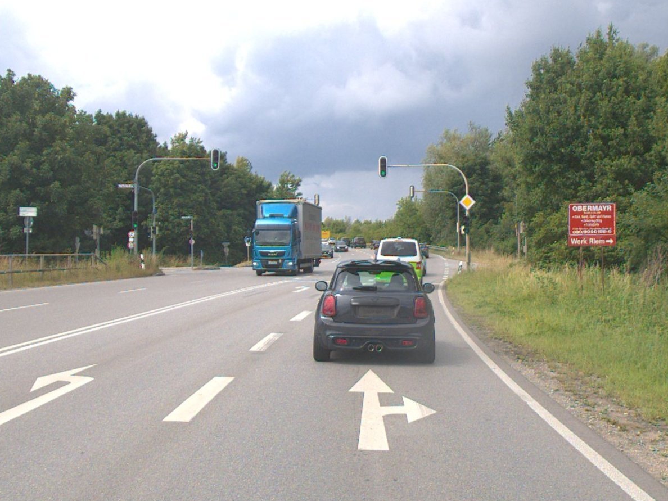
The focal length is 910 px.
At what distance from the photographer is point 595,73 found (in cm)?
4066

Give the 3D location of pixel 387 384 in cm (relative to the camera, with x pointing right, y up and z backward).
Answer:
(63, -151, -1067)

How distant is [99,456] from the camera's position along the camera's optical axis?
6772mm

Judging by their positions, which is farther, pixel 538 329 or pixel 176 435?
pixel 538 329

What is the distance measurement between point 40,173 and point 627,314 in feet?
120

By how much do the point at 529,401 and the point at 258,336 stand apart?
7.61 metres

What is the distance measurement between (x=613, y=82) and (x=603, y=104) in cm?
136

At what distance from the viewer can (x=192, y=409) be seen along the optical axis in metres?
8.82

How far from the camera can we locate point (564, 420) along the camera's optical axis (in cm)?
845

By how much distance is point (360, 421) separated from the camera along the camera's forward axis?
8.39 meters

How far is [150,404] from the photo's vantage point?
9055 millimetres

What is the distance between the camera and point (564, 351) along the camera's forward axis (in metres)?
13.8

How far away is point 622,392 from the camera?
10.2 metres

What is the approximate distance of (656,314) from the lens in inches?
565

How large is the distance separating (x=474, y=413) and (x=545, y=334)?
7545mm

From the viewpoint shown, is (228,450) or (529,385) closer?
(228,450)

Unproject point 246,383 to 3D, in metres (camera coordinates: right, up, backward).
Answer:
(-1.01, -1.47, -10.50)

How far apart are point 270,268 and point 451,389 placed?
130ft

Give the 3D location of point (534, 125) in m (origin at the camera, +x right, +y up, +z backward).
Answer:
(9.17, 5.46, -41.30)

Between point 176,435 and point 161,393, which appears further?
point 161,393

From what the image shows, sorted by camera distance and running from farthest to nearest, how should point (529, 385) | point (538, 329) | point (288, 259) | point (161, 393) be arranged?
1. point (288, 259)
2. point (538, 329)
3. point (529, 385)
4. point (161, 393)

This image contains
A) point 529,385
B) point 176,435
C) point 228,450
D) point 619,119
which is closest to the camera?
point 228,450

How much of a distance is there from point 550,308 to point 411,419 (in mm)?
13087
